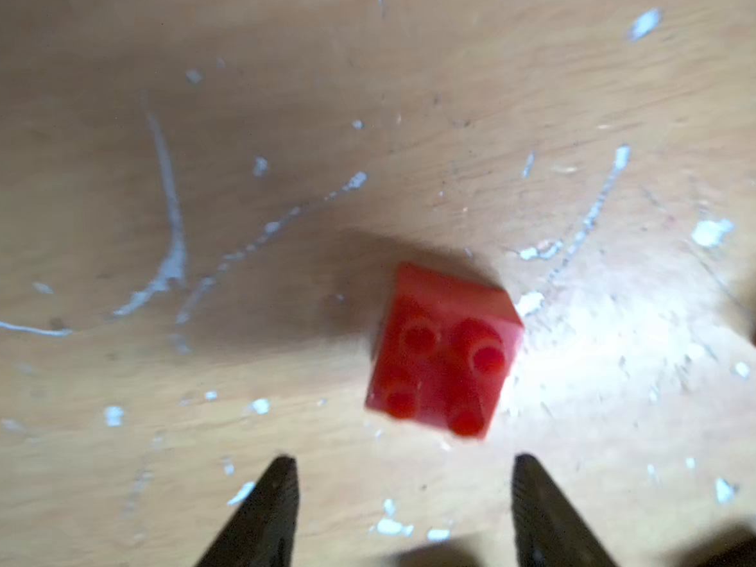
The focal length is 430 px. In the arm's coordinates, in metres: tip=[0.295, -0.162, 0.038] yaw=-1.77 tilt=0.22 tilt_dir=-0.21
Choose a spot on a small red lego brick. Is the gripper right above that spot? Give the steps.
Small red lego brick: pixel (441, 352)
Where the gripper would land: (394, 383)
Error right in the picture ≈ 0.011 m
Error up in the picture ≈ 0.021 m
Picture right, in the arm's axes = (cos(yaw), sin(yaw)) = (cos(-1.77), sin(-1.77)) = (-0.198, -0.980)
Picture up, in the arm's axes = (-sin(yaw), cos(yaw)) = (0.980, -0.198)
Move = error right * picture right + error up * picture up = 0.011 * (-0.198, -0.980) + 0.021 * (0.980, -0.198) = (0.018, -0.015) m
Goal = tip + move = (0.295, -0.162) + (0.018, -0.015) = (0.313, -0.177) m
Length of the move = sqrt(0.018^2 + (-0.015)^2) = 0.023 m
Lined up (within 0.02 m)? 0.023 >= 0.02, so no
